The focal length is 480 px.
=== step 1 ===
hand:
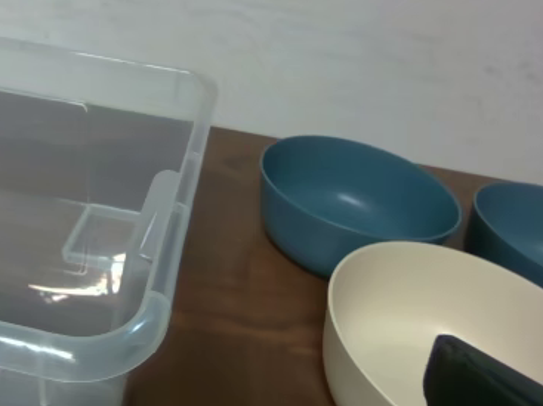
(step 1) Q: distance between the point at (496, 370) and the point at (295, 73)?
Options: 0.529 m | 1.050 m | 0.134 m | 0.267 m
0.529 m
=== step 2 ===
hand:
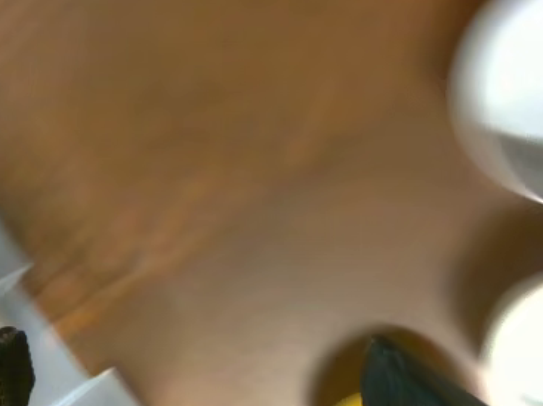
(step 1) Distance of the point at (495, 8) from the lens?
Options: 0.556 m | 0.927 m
0.556 m
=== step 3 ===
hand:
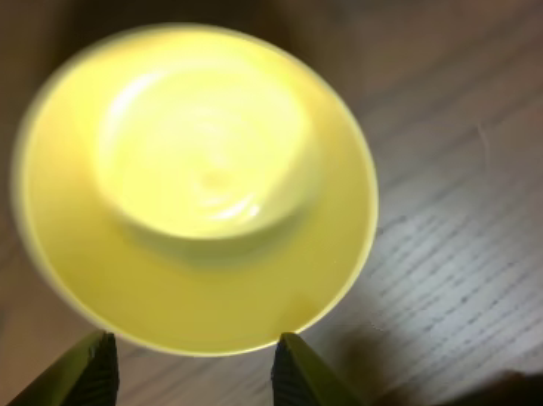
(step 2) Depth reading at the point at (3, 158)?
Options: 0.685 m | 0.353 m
0.353 m
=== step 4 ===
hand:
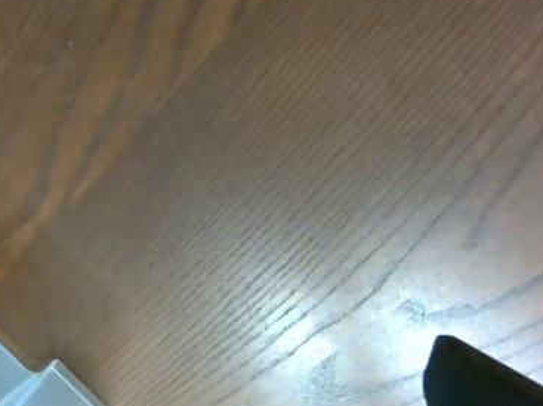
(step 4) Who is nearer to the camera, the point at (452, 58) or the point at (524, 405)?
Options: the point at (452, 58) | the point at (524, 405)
the point at (524, 405)
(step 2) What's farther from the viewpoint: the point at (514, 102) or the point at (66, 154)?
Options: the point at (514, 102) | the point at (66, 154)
the point at (66, 154)
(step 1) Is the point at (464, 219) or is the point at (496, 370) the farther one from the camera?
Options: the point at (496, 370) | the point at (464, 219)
the point at (464, 219)
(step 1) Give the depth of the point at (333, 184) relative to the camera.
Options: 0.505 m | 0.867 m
0.505 m
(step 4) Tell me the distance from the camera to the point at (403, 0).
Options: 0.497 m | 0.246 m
0.246 m
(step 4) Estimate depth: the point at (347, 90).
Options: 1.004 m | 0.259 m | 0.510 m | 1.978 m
0.259 m
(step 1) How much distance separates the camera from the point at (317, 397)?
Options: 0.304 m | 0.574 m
0.304 m
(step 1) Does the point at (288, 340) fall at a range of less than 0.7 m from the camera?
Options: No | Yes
Yes
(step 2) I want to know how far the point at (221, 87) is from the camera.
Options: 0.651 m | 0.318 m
0.318 m
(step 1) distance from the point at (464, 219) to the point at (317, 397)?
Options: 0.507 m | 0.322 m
0.322 m
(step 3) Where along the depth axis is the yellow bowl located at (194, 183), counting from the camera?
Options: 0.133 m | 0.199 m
0.199 m
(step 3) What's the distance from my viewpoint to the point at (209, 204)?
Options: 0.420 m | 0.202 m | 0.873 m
0.202 m
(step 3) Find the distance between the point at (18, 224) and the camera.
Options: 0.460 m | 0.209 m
0.209 m
